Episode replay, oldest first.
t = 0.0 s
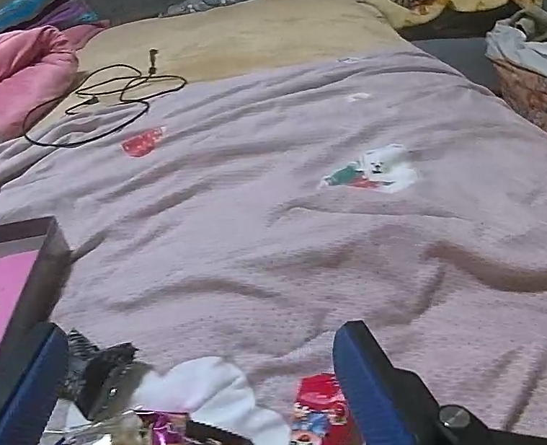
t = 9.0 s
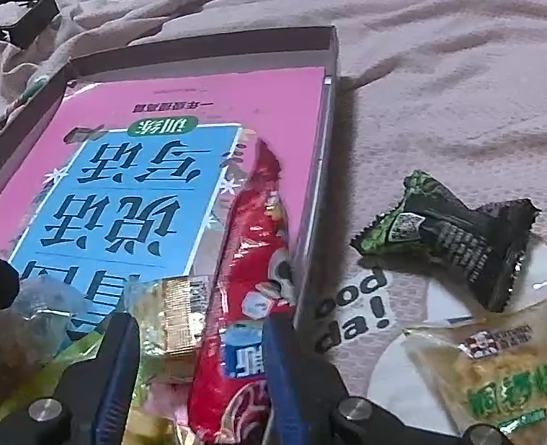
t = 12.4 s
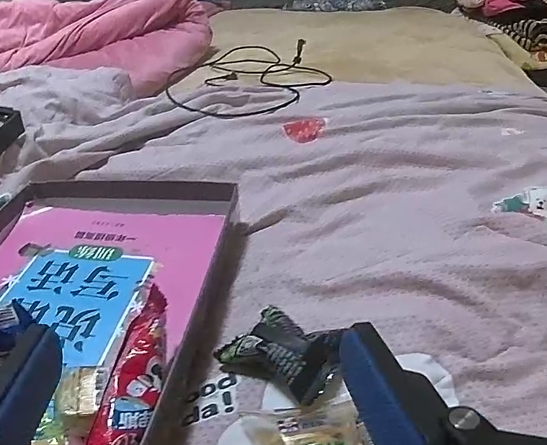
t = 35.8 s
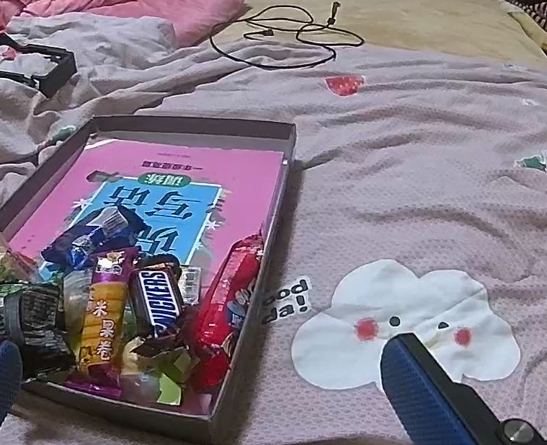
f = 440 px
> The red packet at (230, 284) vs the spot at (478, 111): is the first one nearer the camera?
yep
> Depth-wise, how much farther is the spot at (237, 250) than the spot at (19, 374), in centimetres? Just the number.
18.5
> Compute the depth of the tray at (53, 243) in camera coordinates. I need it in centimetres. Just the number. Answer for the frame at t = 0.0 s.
34.1
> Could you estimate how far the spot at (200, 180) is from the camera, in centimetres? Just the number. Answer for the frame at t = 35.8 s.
39.4
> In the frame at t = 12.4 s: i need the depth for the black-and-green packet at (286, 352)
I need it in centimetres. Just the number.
23.0
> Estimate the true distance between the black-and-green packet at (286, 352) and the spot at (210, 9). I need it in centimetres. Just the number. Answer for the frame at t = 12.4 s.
195.0
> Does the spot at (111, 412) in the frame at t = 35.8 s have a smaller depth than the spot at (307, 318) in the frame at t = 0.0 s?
yep
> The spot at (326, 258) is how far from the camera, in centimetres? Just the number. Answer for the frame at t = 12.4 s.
33.2
